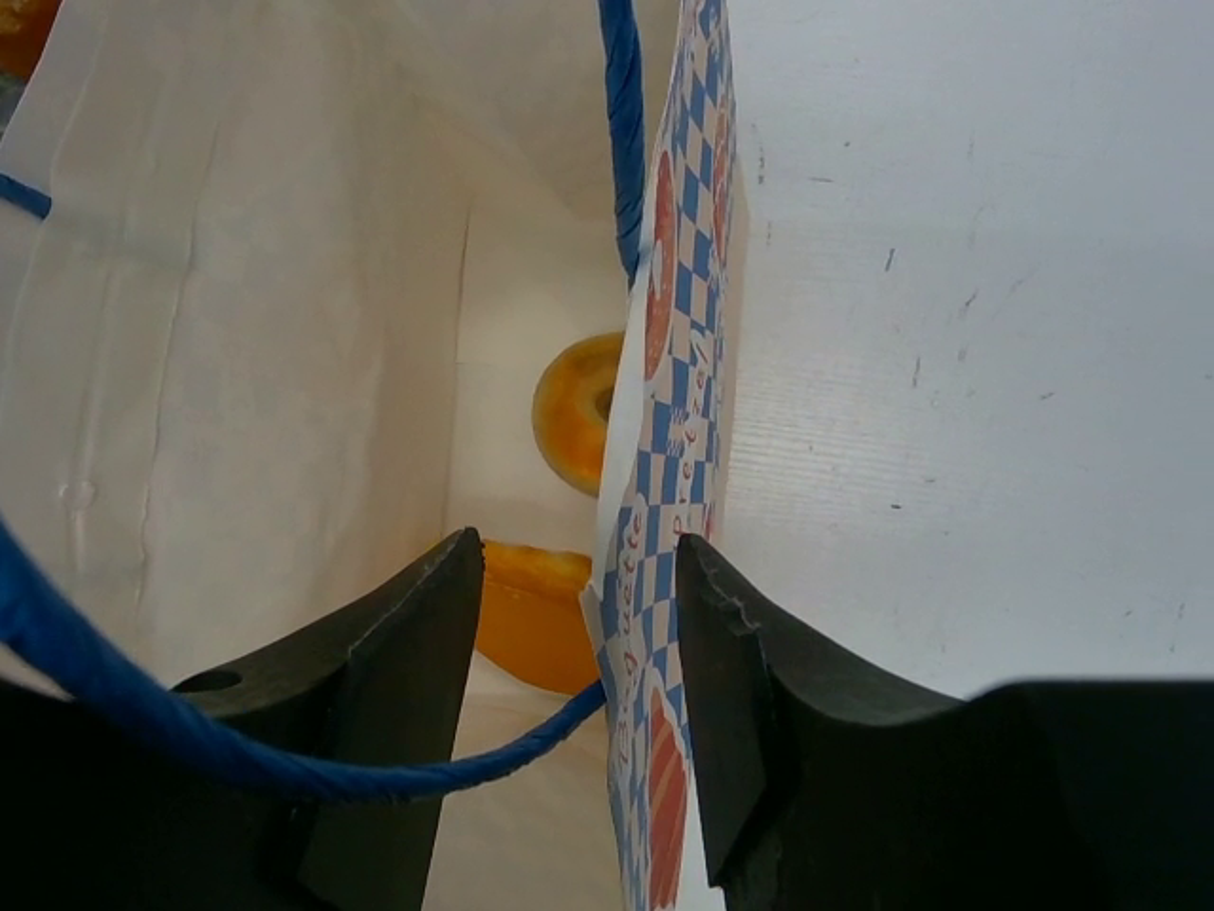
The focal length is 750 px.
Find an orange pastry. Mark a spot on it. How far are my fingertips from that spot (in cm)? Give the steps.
Where the fingertips would meet: at (575, 549), depth ≈ 14.9 cm
Orange pastry: at (571, 407), depth ≈ 36.1 cm
Ahead = object depth - fingertip depth = 36.1 - 14.9 = 21.2 cm
Right of the fingertips ≈ -1.1 cm
Down from the fingertips ≈ -4.5 cm
Distance = sqrt(ahead^2 + right^2 + down^2) = sqrt(21.2^2 + (-1.1)^2 + (-4.5)^2) = 21.7 cm
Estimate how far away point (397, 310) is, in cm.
31.6
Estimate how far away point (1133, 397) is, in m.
0.366
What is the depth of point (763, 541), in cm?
38.5
